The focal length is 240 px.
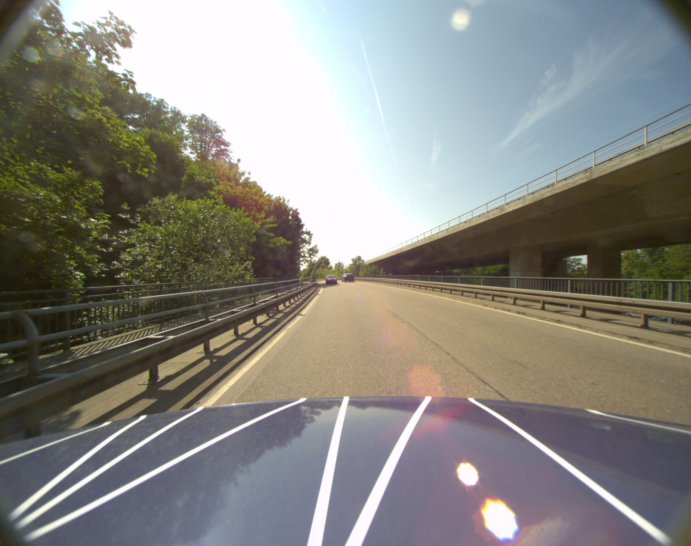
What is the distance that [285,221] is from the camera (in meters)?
40.0

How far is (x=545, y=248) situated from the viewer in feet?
94.4

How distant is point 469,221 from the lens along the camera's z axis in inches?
1137

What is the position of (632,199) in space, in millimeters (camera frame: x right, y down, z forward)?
(18982, -5035, 16107)

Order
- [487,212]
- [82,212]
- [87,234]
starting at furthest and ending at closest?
[487,212]
[82,212]
[87,234]

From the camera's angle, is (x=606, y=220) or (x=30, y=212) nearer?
(x=30, y=212)

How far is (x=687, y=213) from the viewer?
14.2 metres

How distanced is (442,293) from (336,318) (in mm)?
10011

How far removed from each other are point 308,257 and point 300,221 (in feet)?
22.6

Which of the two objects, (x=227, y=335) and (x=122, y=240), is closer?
(x=227, y=335)

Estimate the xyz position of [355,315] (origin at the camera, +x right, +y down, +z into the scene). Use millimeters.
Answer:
(340, 1571, 9547)

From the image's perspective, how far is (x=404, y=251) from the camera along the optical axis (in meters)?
46.1

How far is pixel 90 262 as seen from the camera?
5543mm

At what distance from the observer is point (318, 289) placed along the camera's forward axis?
25.1m

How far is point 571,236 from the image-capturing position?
20.8 meters

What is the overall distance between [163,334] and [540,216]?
1124 inches

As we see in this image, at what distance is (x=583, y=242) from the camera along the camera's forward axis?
2520 cm

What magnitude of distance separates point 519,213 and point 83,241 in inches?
1056

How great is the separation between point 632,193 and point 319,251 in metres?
39.1

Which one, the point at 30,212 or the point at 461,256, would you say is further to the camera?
the point at 461,256

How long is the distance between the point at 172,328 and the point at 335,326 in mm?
4924

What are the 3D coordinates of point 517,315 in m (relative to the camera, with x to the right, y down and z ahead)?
(5.63, 1.32, 8.02)

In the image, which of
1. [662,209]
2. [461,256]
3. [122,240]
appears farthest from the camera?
[461,256]
